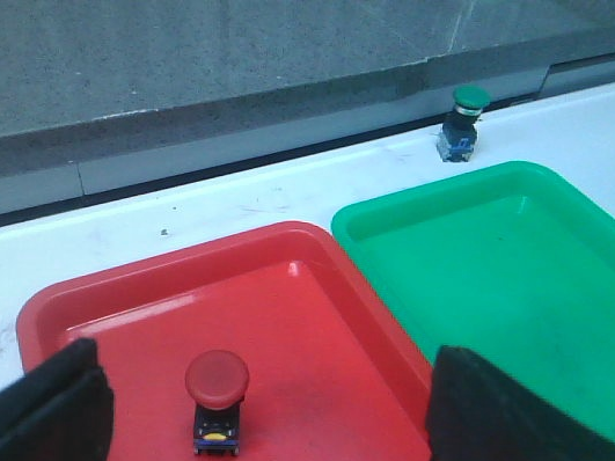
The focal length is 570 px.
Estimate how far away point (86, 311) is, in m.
0.45
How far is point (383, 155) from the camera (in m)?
0.65
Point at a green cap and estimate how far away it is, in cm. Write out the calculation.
Position in the image: (470, 97)
Opposite edges: (454, 97), (489, 97)
Size in pixels = 489 − 454 = 35 px
Real size ≈ 3.7 cm
Distance = focal length × real size ÷ size in pixels = 570 × 3.7 ÷ 35 = 60.3 cm
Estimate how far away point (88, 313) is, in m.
0.45
